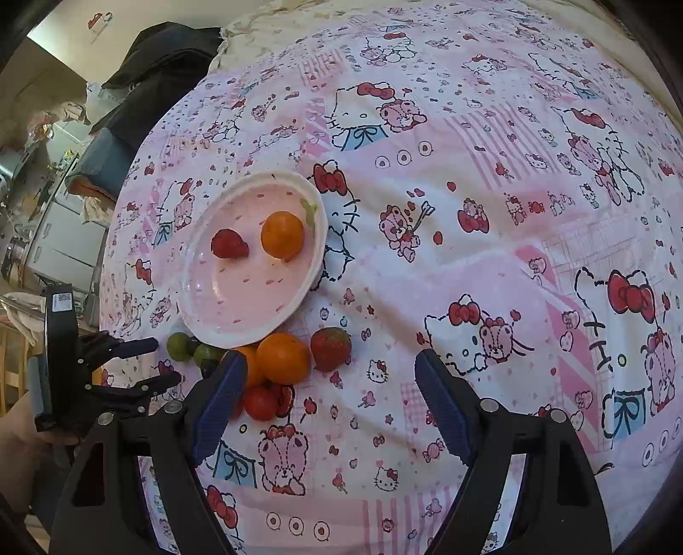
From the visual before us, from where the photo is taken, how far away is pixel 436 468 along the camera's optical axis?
0.131m

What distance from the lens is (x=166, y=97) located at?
2.029 feet

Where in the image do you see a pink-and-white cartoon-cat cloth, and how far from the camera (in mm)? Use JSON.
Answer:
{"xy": [491, 239], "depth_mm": 175}

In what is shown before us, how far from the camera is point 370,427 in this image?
0.541 feet

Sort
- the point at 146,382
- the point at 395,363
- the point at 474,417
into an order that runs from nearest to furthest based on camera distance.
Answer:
the point at 474,417, the point at 395,363, the point at 146,382

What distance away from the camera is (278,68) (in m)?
0.416

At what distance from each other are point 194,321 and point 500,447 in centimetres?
28.1

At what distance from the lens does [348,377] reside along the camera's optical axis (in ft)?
0.628

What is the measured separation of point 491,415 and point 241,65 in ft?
3.085

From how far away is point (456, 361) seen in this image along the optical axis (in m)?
0.149

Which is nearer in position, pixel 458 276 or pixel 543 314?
pixel 543 314

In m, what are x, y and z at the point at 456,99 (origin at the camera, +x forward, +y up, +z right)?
(0.212, 0.203, 0.139)

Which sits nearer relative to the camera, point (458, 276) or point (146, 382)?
point (458, 276)

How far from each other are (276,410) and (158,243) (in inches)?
12.53

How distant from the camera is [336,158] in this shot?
9.60 inches

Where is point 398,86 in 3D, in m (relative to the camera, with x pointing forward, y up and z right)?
(0.254, 0.248, 0.086)

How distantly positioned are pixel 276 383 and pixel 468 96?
0.347 m

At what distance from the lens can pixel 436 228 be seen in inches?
7.62
